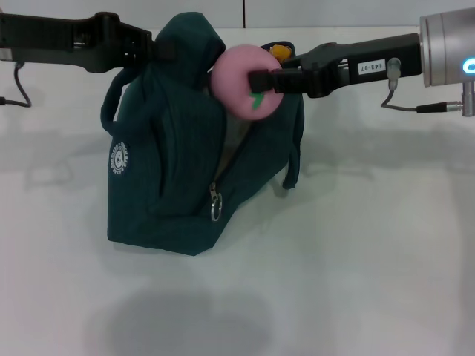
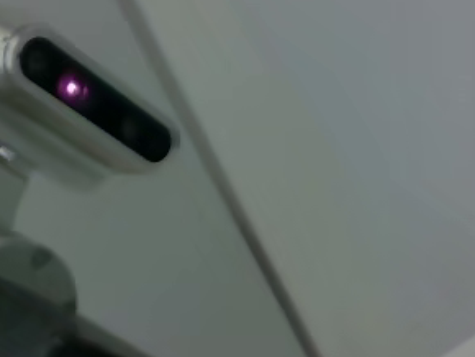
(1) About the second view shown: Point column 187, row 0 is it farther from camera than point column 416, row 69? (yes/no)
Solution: Yes.
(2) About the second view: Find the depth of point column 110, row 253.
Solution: 131.8 cm.
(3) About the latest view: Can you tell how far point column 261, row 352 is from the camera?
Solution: 138.2 cm.
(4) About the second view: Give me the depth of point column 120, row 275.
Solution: 132.6 cm.
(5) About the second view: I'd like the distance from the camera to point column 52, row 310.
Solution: 32.9 cm.
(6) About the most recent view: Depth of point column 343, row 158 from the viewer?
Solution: 86.0 cm.
